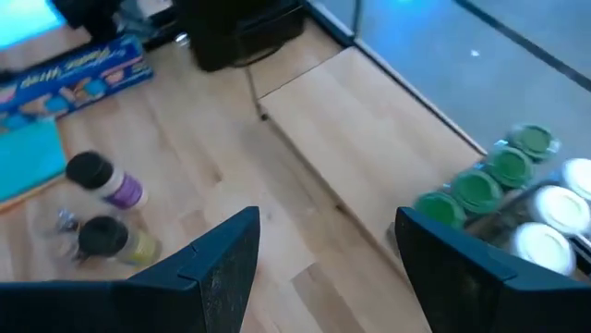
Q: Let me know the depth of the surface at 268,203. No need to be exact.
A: 44 cm.
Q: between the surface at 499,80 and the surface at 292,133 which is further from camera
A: The surface at 499,80.
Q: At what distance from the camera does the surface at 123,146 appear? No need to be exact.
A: 49 cm.
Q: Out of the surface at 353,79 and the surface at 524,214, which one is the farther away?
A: The surface at 353,79.
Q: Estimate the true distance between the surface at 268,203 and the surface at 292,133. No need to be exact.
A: 11 cm.
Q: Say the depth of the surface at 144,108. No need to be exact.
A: 53 cm.
